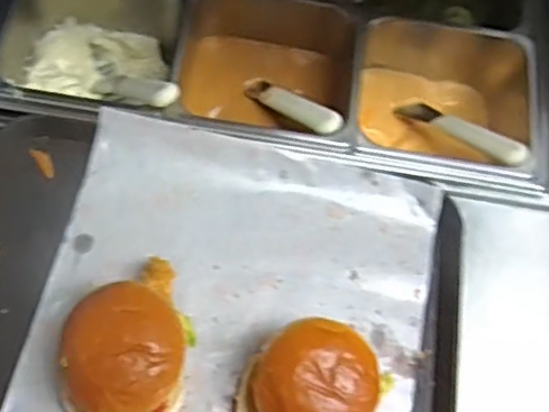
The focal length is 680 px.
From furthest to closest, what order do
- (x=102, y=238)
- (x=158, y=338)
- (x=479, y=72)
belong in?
(x=479, y=72)
(x=102, y=238)
(x=158, y=338)

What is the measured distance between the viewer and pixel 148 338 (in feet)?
1.507

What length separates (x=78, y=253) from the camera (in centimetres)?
55.3

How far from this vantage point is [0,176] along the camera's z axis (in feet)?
1.885

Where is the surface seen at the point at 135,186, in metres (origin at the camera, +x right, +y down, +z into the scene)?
(-0.121, -0.017, 0.581)

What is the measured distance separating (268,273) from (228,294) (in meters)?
0.039

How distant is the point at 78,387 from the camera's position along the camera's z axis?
0.447 metres

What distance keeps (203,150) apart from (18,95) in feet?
0.556

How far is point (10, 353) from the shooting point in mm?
514

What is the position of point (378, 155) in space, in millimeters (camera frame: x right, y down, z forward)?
(89, -44, 605)

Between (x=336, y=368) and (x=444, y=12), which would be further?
(x=444, y=12)

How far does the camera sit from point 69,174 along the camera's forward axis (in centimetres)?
57.6

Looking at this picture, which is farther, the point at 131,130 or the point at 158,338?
the point at 131,130

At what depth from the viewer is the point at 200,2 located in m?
0.629

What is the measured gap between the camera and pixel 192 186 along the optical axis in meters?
0.587

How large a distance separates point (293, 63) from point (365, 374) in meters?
0.339

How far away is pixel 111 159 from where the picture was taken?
58.2cm

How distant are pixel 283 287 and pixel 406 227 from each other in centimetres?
12.0

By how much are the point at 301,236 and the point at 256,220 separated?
4.1 centimetres

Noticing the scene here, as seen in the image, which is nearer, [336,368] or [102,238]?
[336,368]

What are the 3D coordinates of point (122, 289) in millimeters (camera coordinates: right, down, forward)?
(-106, 58, 467)

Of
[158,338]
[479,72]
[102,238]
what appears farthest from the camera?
[479,72]

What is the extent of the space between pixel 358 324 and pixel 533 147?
22.5cm
